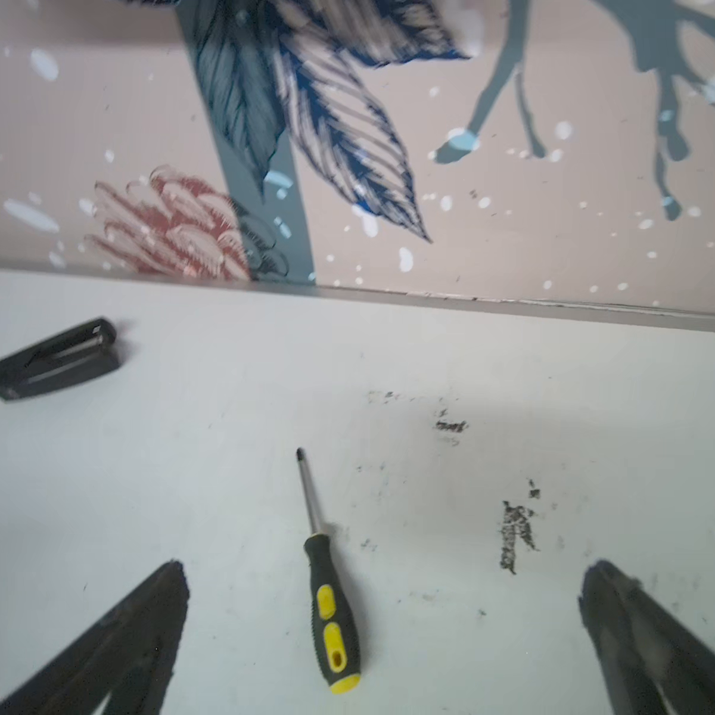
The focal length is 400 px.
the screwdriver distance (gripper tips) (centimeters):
18
